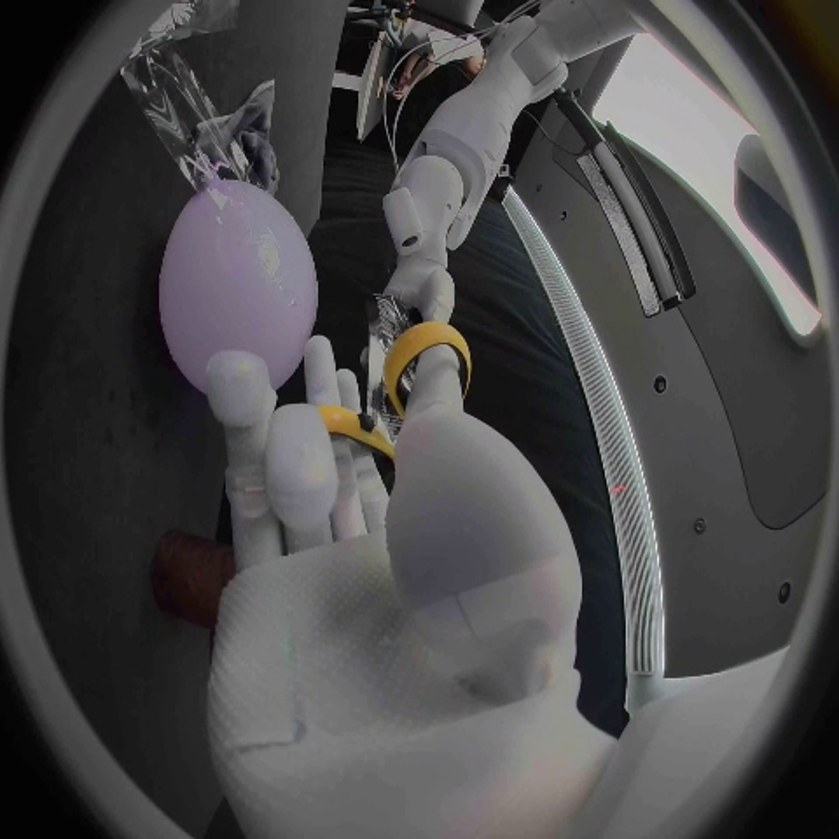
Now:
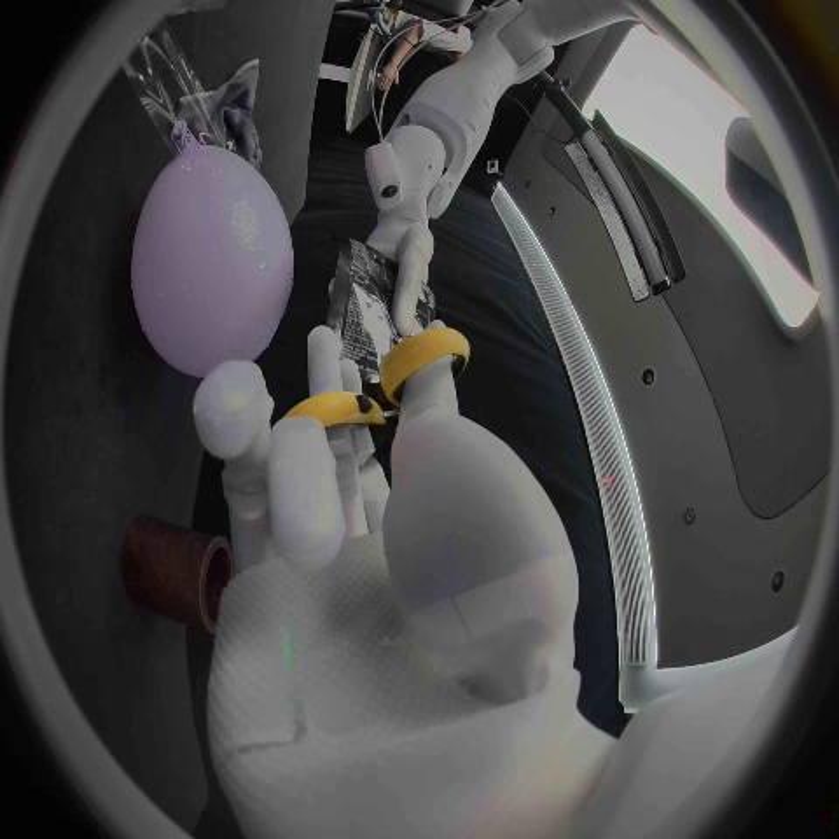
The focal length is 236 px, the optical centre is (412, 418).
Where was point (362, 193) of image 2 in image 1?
[375, 201]
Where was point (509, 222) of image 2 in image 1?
[520, 227]
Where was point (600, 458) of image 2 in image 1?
[612, 467]
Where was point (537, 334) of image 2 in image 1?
[549, 341]
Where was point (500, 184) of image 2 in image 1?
[511, 188]
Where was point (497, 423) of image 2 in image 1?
[509, 432]
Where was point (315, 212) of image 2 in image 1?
[328, 221]
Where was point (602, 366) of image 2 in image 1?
[613, 373]
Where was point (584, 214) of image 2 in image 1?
[595, 218]
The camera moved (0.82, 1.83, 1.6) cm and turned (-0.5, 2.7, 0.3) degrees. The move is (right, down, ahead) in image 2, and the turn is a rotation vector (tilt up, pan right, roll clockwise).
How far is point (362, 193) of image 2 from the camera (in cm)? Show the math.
Match in image 1: (375, 201)
Lens distortion: too large to triangulate
Depth ≈ 134.5 cm
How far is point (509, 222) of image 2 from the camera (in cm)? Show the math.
Match in image 1: (520, 227)
Lens distortion: too large to triangulate
Depth ≈ 200.7 cm
